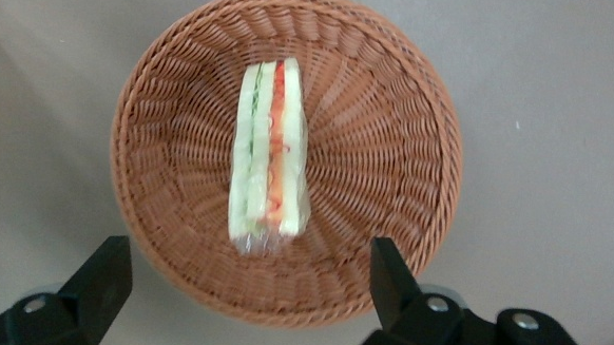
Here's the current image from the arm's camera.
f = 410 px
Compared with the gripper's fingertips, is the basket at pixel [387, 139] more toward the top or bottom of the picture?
top
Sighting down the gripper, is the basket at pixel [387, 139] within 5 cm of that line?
no
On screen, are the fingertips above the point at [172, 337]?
yes
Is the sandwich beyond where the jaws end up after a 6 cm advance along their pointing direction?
yes
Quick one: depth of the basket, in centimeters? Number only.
36.6
